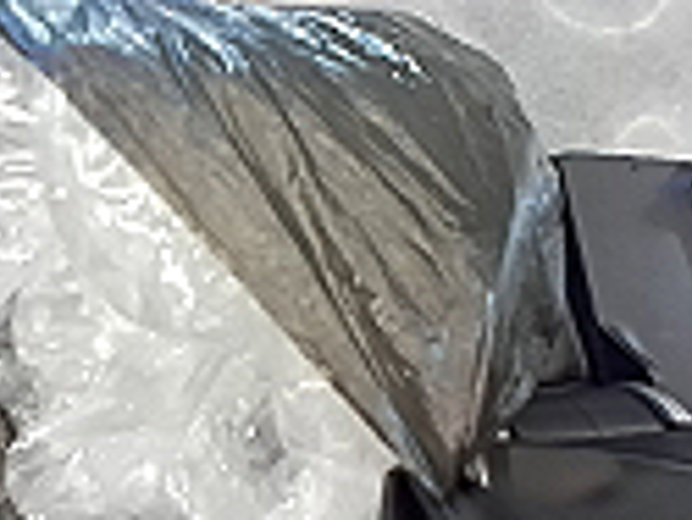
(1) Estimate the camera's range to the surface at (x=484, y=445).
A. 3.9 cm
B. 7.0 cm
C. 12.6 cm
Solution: C. 12.6 cm
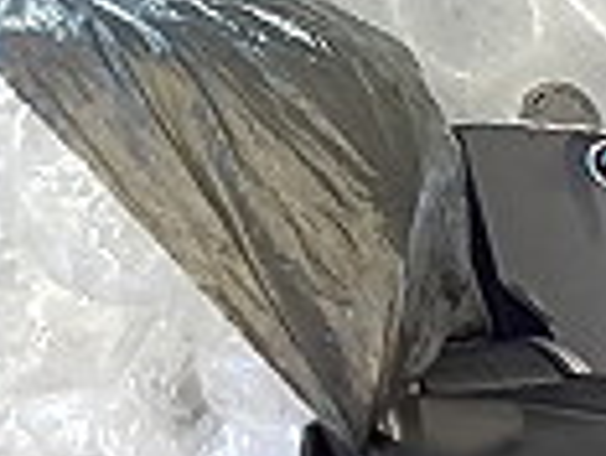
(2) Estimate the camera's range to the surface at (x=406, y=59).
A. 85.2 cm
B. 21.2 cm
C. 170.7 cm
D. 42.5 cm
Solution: B. 21.2 cm
